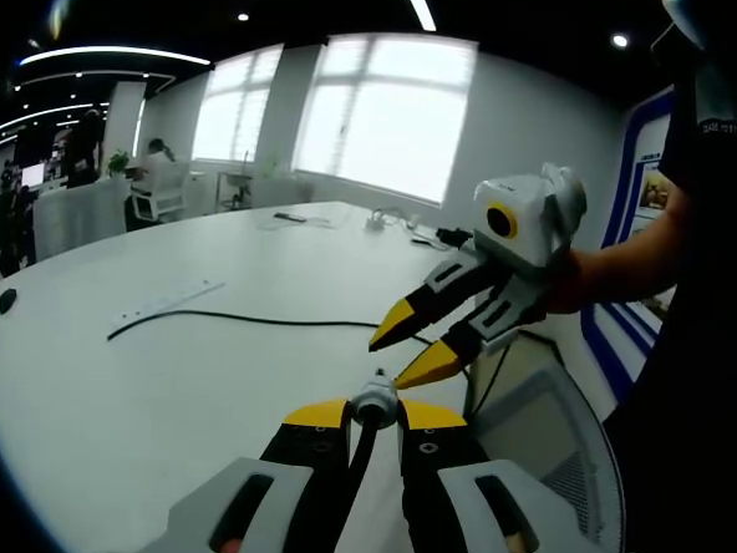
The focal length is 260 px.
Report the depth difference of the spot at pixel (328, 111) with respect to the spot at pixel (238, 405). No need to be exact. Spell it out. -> Two hundred eighteen centimetres.
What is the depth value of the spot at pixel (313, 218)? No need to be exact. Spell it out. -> One hundred forty centimetres.
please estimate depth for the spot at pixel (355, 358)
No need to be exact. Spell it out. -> Forty-five centimetres.
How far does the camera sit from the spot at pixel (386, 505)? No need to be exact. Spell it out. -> Twenty-one centimetres.
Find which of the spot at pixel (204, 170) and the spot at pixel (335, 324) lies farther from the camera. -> The spot at pixel (204, 170).
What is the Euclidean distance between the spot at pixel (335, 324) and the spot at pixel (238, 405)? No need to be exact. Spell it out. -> Twenty-seven centimetres.
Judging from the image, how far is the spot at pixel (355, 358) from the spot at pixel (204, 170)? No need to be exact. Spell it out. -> Four hundred forty-three centimetres.
